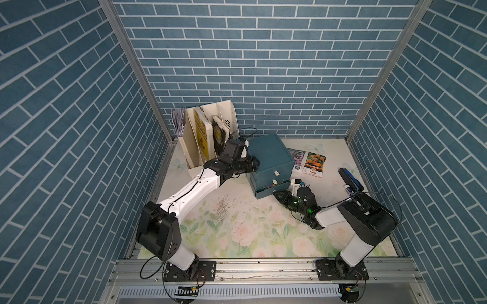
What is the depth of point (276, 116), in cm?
114.1
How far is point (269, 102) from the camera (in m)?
1.06
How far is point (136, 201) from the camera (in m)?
0.91
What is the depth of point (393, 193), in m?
0.89
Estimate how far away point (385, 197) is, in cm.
93.8
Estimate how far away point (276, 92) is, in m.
1.01
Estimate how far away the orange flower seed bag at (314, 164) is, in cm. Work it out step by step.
Actual span ~ 11.4 cm
Endpoints: (305, 161), (324, 167)
Span in the image = sqrt((324 - 305)**2 + (167 - 161)**2) = 20 px
Focal length ~ 190 px
Depth = focal length * actual span / span in the image = 190 * 11.4 / 20 = 108.3 cm
